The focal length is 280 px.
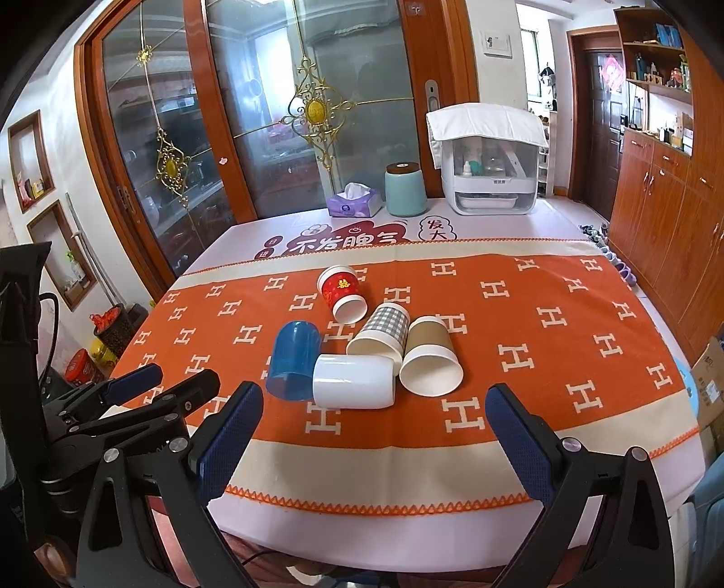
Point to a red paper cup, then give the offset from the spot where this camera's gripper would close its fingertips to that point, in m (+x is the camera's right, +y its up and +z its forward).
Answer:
(341, 294), offset (-0.052, 0.062, 0.301)

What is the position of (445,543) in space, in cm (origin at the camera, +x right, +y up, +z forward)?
(7.2, -23.6, 20.1)

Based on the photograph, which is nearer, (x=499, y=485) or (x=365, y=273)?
(x=499, y=485)

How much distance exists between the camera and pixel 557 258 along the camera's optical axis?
0.512 m

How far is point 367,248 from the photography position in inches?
25.15

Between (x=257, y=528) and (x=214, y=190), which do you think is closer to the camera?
(x=257, y=528)

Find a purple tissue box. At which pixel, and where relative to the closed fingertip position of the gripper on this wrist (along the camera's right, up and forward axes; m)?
[354, 204], offset (-0.056, 0.344, 0.630)

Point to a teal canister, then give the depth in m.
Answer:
(405, 190), 0.692 m

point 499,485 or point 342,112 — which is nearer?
point 499,485

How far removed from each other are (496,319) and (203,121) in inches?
42.29

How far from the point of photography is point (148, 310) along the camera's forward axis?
1270mm

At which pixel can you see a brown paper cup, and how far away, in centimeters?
(430, 358), 32.6 centimeters

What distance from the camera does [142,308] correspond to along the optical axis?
4.116ft

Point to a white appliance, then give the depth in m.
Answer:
(491, 163), 0.610 m

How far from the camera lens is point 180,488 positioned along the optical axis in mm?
49

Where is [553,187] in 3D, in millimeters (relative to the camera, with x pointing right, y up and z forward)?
(2252, 1558, 2701)

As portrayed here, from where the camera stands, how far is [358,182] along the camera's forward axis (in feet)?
2.888

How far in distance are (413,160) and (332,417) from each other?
2.665ft

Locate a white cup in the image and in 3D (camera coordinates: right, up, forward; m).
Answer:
(352, 381), at (-0.024, -0.081, 0.312)

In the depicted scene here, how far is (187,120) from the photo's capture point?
0.769 metres

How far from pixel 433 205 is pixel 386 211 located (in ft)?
0.484

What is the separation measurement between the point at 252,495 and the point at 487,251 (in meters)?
0.613

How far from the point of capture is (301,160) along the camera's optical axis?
820 millimetres
